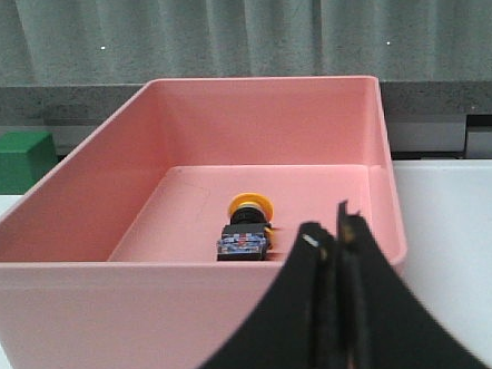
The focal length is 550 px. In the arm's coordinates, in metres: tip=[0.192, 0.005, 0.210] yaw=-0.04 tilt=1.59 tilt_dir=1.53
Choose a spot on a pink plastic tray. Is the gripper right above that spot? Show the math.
Pink plastic tray: at (102, 287)
Going straight down, the gripper lands: below the image
Gap right in the image ≈ -0.126 m
Gap up in the image ≈ 0.142 m
Image right, in the arm's axes = (cos(yaw), sin(yaw)) = (cos(-0.04), sin(-0.04)) = (0.999, -0.040)
Image up, in the arm's axes = (-sin(yaw), cos(yaw)) = (0.040, 0.999)
Move = gap right × image right + gap up × image up = -0.126 × (0.999, -0.040) + 0.142 × (0.040, 0.999) = (-0.120, 0.147) m
Goal = tip + move = (0.192, 0.005) + (-0.120, 0.147) = (0.072, 0.152) m
Length of the move = √((-0.120)² + 0.147²) = 0.190 m
Lined up (within 0.02 m)? 0.190 ≥ 0.02, so no
